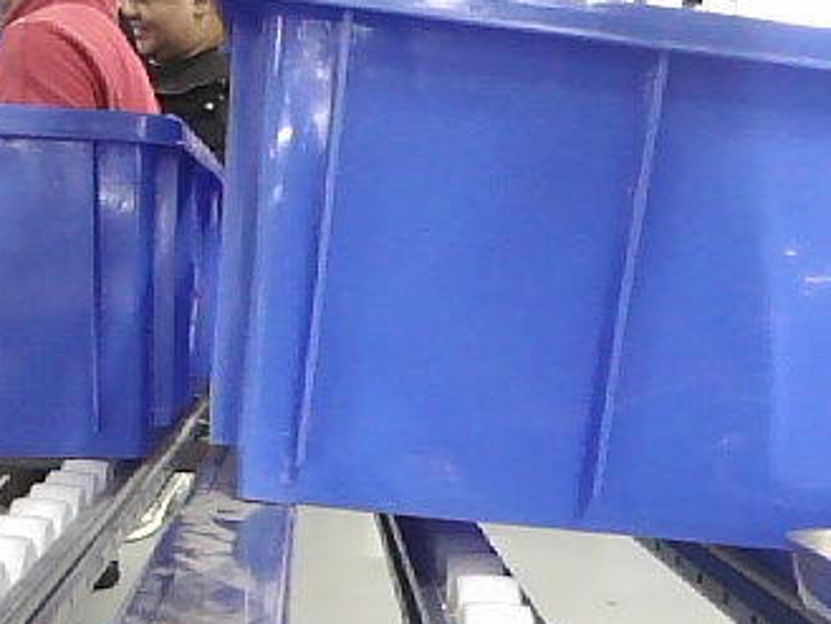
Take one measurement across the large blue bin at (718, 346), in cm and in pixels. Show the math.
Real size ≈ 17.3 cm
Edge pixels: (699, 538), (753, 21)
Size in pixels = √((753 - 699)² + (538 - 21)²) = 520 px
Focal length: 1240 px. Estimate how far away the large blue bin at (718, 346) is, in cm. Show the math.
Distance from the camera = focal length × real size / size in pixels = 1240 × 17.3 / 520 = 41.3 cm
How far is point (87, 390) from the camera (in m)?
0.645
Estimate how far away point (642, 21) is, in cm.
38.8
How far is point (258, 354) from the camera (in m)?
0.412
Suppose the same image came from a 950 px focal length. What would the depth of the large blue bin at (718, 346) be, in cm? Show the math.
Distance from the camera = focal length × real size / size in pixels = 950 × 17.3 / 520 = 31.6 cm
